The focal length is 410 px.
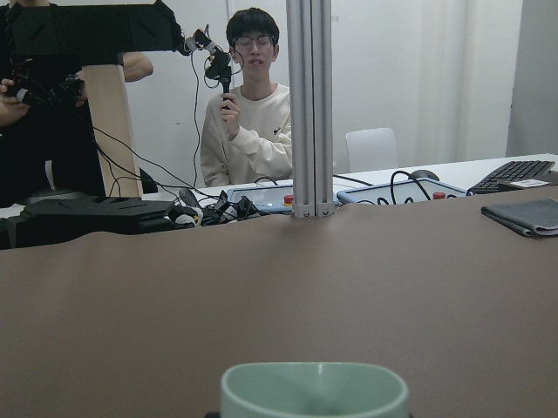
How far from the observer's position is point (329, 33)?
0.602 metres

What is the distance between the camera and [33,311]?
440mm

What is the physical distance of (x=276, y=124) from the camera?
5.242 feet

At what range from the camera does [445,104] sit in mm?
2568

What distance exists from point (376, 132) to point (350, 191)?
1262mm

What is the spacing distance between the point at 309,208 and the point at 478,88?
2.152 meters

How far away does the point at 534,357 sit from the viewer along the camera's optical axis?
33.2 centimetres

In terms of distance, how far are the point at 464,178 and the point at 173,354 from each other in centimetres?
118.4

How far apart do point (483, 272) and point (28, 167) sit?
1600 mm

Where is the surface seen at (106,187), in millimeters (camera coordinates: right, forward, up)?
(-504, 1184, 69)

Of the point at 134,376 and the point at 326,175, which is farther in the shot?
the point at 326,175

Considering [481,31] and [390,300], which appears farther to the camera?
[481,31]

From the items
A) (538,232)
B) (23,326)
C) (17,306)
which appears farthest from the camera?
(538,232)

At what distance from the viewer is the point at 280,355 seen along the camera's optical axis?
0.349 metres

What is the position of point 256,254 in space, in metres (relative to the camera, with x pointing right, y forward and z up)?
(-0.031, 0.553, -0.059)

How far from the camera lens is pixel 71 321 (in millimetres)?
418

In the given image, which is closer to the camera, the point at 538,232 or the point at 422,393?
the point at 422,393

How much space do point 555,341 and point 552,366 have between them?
1.50 inches

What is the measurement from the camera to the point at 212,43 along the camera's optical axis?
1.198m

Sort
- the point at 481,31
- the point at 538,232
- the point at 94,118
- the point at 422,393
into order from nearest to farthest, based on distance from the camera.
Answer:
1. the point at 422,393
2. the point at 538,232
3. the point at 94,118
4. the point at 481,31

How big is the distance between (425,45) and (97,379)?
2.824 metres

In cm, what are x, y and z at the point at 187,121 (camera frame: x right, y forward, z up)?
(-56.6, 248.2, 55.0)

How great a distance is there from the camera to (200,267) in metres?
0.525
